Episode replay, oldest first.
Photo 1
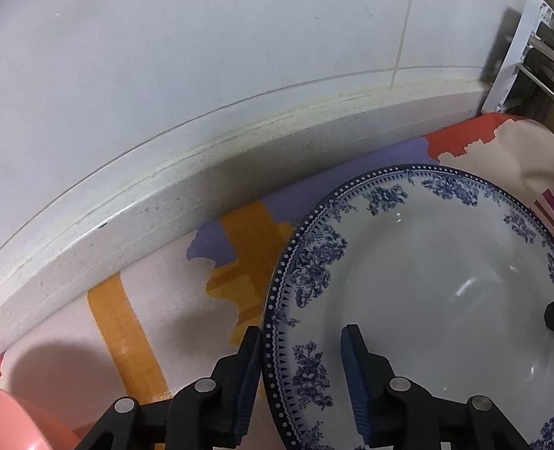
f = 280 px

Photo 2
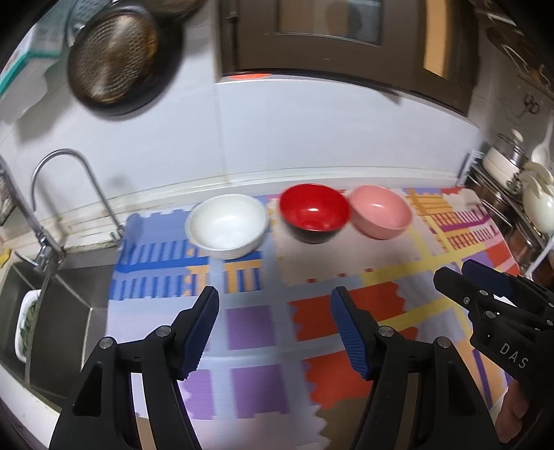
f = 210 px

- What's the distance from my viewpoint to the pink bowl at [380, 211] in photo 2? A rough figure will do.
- Depth: 392 millimeters.
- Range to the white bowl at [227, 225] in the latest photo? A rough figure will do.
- Estimated at 365 millimeters.
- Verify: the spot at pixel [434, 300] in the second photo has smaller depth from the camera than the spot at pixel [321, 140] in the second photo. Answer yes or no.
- Yes.
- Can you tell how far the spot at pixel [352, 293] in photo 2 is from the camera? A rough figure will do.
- The camera is 291 millimeters from the spot at pixel [352, 293] in photo 2.
